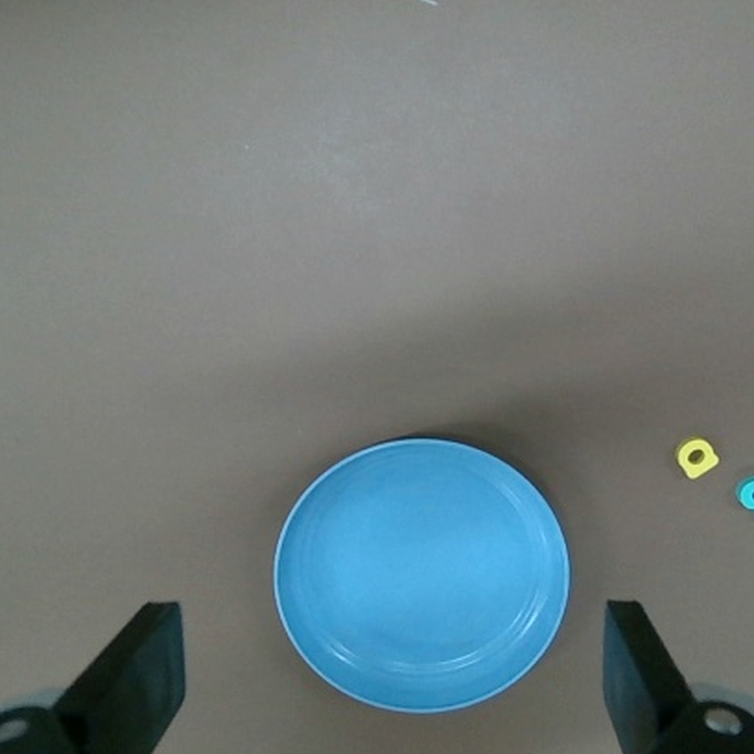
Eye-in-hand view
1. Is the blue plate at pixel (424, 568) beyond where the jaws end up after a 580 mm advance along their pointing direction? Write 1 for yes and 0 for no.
0
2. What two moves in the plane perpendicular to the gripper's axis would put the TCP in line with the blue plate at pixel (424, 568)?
left 1 mm and down 120 mm
